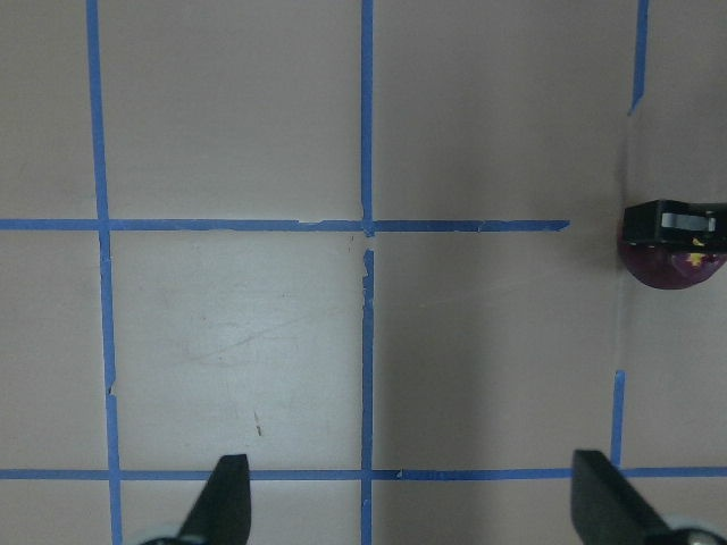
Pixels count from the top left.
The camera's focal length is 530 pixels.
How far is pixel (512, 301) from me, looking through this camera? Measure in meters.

0.491m

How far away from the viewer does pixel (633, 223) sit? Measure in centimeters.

43.5cm

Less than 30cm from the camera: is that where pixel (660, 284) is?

No

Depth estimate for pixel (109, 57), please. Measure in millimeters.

459mm

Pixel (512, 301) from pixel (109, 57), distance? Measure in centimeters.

42.1cm

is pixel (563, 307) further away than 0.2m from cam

Yes

